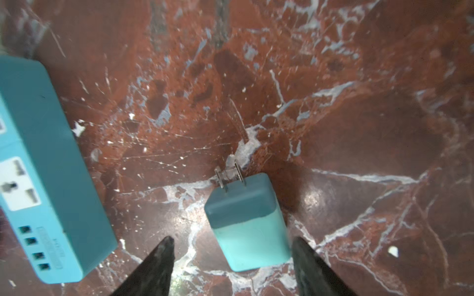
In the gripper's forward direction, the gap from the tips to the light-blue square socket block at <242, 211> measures 0.7 centimeters.
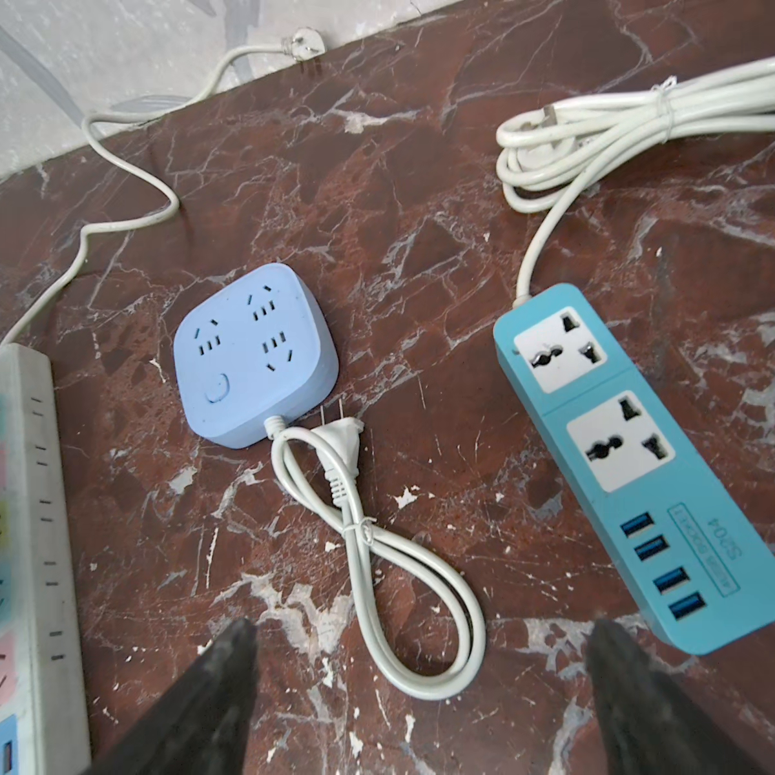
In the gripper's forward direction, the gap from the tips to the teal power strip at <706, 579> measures 5.7 centimeters.
